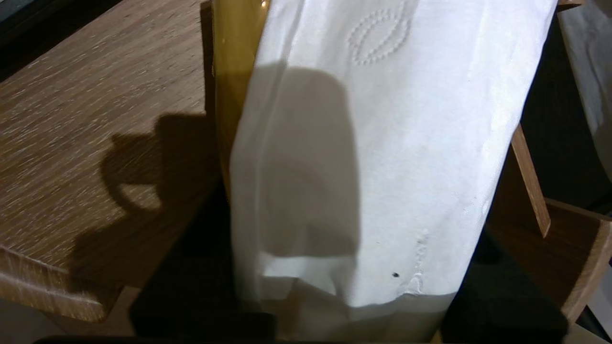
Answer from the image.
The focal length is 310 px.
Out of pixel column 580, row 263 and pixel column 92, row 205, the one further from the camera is pixel column 580, row 263.
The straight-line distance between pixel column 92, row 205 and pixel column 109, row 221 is 1 centimetre.
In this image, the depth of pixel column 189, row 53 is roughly 16 centimetres.
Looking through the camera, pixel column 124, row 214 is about 16 centimetres away.
